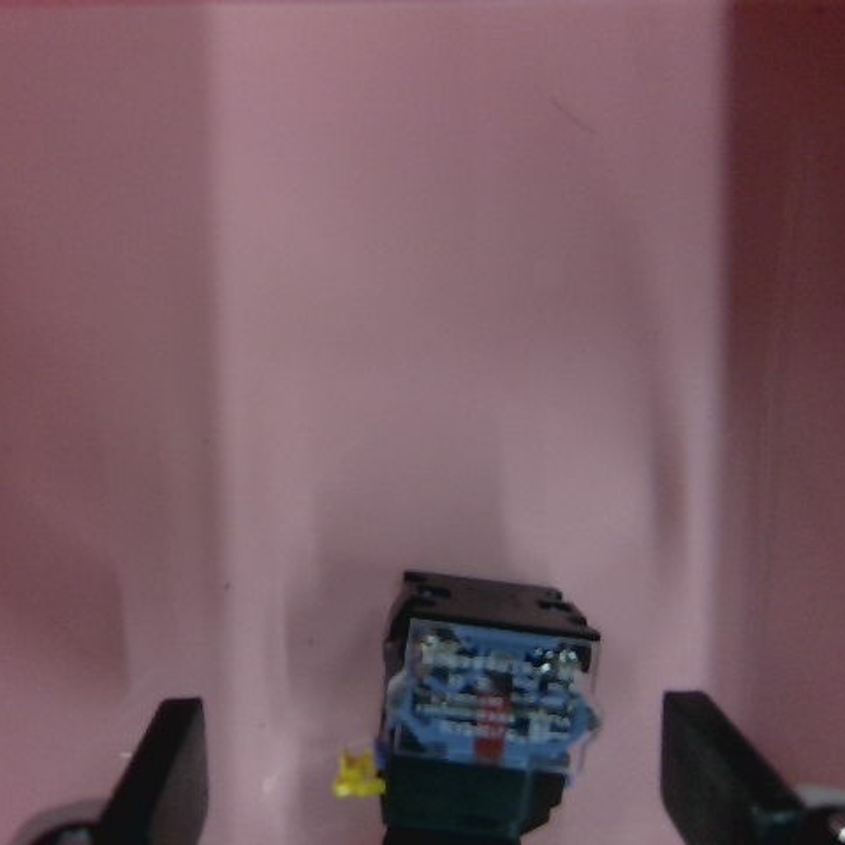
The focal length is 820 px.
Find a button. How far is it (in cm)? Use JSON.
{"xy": [492, 689], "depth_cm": 13.8}
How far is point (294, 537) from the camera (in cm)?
16.5
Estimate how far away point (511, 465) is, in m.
0.163
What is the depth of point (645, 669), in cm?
16.8
